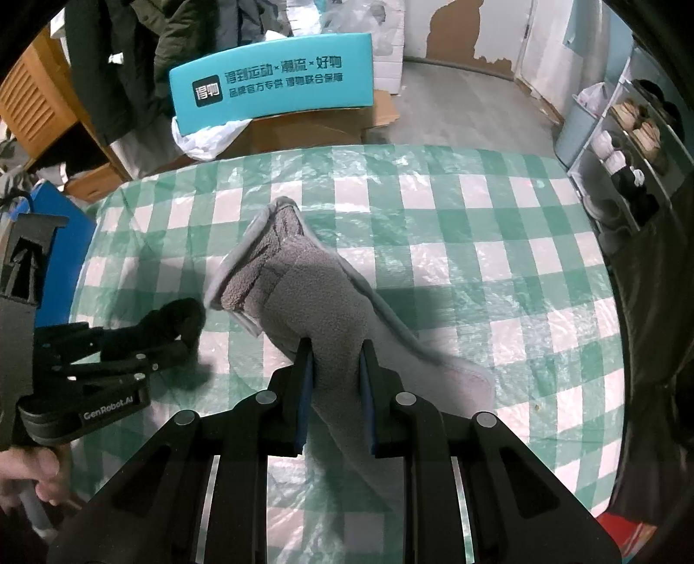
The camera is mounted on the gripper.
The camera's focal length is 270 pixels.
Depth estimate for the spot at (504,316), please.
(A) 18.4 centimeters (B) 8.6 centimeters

(A) 18.4 centimeters

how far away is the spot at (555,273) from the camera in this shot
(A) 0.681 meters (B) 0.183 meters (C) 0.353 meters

(B) 0.183 meters

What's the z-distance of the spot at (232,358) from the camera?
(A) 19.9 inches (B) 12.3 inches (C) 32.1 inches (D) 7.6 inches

(D) 7.6 inches

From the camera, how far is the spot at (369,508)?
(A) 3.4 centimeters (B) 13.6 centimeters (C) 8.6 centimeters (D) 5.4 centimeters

(B) 13.6 centimeters

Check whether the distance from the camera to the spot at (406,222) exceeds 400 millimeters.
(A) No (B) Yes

(A) No

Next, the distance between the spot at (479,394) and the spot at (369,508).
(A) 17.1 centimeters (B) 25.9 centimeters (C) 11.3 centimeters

(C) 11.3 centimeters

